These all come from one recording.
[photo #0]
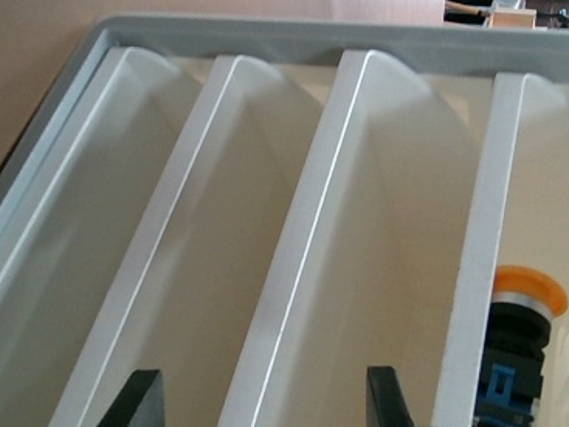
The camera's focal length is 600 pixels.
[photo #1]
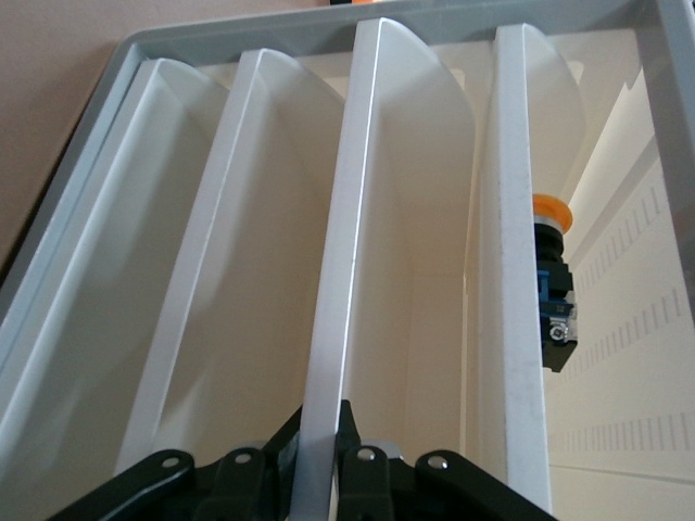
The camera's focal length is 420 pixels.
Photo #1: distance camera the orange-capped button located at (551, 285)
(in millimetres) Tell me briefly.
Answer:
The orange-capped button located at (551, 285) sits about 178 millimetres away.
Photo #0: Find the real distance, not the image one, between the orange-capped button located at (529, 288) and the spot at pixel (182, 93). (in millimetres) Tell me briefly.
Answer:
Close to 194 millimetres.
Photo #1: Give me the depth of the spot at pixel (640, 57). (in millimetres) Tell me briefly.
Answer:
Roughly 194 millimetres from the viewpoint.
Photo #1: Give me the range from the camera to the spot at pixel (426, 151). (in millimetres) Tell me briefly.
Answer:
Its depth is about 268 millimetres.
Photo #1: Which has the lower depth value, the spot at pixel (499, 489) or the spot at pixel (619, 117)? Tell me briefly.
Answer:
the spot at pixel (499, 489)
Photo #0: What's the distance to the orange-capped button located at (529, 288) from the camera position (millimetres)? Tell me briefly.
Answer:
246 millimetres, roughly.
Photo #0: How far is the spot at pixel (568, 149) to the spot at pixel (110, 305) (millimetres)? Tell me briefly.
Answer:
The distance is about 212 millimetres.
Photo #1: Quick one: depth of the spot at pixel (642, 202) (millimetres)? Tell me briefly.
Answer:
Estimated at 207 millimetres.
